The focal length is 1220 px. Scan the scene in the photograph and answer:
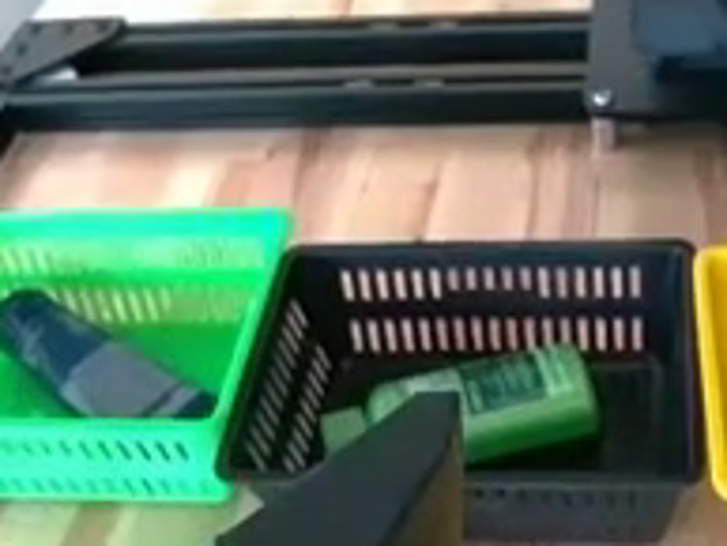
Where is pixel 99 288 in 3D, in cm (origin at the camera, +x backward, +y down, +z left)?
(-52.1, 0.6, 10.6)

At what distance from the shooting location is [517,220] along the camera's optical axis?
0.547 meters

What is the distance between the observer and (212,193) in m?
0.601

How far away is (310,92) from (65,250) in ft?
0.533

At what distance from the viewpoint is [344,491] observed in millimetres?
86

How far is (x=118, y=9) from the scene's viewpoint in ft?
2.412

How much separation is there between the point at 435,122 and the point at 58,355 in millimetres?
220

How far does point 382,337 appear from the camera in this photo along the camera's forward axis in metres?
0.483

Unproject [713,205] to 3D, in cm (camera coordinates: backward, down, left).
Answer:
(-53.2, -3.0, -15.7)

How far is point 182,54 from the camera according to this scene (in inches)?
26.77

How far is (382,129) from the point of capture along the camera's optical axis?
24.30 inches

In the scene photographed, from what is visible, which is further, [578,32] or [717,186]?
[578,32]

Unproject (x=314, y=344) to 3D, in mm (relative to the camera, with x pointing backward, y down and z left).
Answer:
(-480, 27, 17)

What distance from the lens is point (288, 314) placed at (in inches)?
18.35

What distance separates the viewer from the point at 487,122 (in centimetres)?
60.5

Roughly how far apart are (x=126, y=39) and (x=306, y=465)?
328 millimetres

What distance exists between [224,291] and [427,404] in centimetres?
40.7

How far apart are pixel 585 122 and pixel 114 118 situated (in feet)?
0.795

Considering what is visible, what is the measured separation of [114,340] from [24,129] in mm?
208
